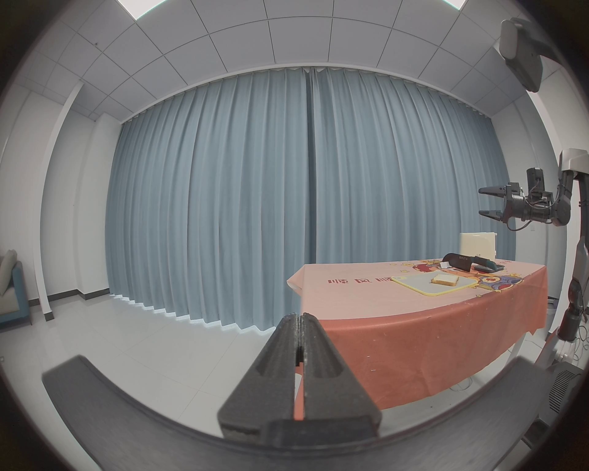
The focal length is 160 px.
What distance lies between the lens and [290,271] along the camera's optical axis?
128.9 centimetres

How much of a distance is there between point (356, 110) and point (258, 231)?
4.964ft

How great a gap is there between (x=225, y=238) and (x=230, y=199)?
0.356 metres

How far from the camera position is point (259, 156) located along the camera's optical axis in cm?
130.5

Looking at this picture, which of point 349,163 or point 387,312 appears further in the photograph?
point 349,163

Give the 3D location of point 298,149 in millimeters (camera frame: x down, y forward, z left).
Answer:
(-745, 1283, -44)

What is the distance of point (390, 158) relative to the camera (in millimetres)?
1253

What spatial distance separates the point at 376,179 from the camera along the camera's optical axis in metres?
1.273

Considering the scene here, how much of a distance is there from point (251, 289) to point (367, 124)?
1.922 meters

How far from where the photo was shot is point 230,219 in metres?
1.369

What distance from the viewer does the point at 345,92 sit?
1289 millimetres

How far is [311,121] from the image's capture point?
1.314m

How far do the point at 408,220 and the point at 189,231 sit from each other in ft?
6.699

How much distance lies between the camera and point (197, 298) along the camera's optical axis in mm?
1377

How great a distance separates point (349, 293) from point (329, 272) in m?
0.235

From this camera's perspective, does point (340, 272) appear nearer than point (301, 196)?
Yes

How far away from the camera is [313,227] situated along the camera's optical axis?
4.226ft

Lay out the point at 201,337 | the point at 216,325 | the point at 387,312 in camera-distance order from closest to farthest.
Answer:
1. the point at 387,312
2. the point at 201,337
3. the point at 216,325

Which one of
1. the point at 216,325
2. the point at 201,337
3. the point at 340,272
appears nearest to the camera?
the point at 340,272

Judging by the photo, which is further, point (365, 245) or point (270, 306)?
point (270, 306)

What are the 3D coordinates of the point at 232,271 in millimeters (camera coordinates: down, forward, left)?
(335, 1360, 547)

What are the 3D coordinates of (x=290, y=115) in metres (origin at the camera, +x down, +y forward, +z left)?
(-1.138, 1.303, 0.031)

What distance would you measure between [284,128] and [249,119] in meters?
0.387
